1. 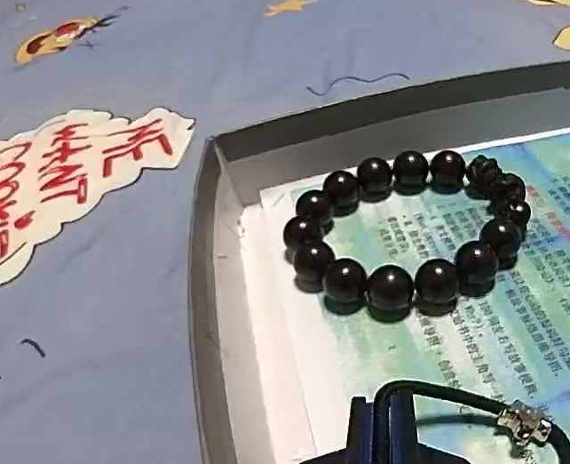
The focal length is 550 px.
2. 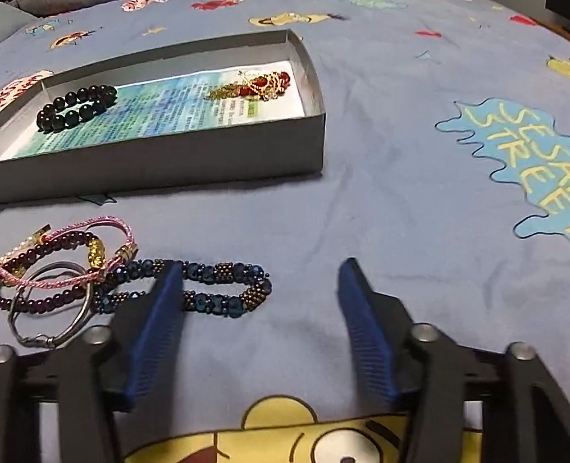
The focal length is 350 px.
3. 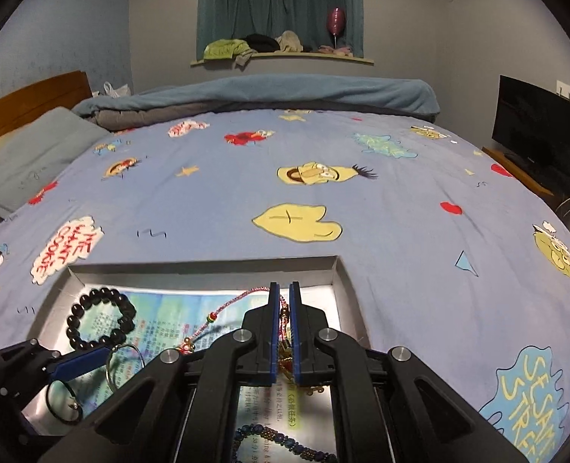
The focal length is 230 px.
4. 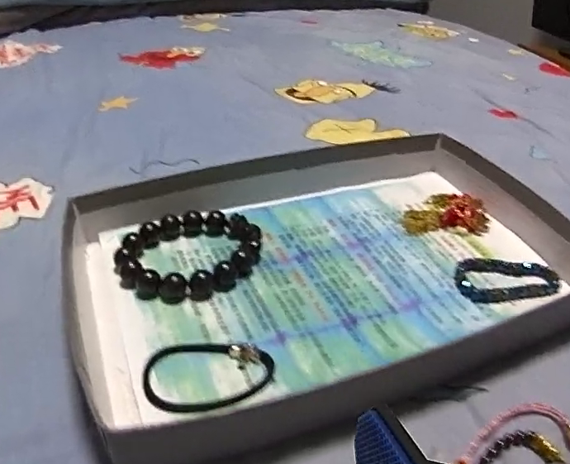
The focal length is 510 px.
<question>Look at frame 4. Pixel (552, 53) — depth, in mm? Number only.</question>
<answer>1464</answer>
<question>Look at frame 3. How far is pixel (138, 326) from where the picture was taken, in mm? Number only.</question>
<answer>162</answer>
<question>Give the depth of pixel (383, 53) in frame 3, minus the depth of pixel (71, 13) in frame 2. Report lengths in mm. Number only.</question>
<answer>715</answer>
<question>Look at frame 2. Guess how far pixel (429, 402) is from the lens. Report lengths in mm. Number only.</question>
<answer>60</answer>
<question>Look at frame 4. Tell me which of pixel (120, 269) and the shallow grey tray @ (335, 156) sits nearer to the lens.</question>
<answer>pixel (120, 269)</answer>
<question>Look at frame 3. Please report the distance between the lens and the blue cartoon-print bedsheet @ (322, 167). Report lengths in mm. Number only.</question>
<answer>389</answer>
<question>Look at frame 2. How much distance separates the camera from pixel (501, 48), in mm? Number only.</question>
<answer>366</answer>
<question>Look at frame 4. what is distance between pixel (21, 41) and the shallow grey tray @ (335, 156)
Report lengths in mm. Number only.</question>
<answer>788</answer>
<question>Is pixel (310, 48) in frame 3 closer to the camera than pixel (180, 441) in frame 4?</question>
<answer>No</answer>
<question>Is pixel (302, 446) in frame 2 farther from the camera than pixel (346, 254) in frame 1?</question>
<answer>No</answer>
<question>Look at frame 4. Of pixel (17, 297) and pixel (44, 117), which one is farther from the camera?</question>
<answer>pixel (44, 117)</answer>
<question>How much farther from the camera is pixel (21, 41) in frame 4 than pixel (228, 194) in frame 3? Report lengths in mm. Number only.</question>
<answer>523</answer>
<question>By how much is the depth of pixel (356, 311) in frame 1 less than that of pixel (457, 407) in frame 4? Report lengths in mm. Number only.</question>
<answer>45</answer>
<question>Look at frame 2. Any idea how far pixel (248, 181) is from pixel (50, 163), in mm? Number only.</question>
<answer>121</answer>
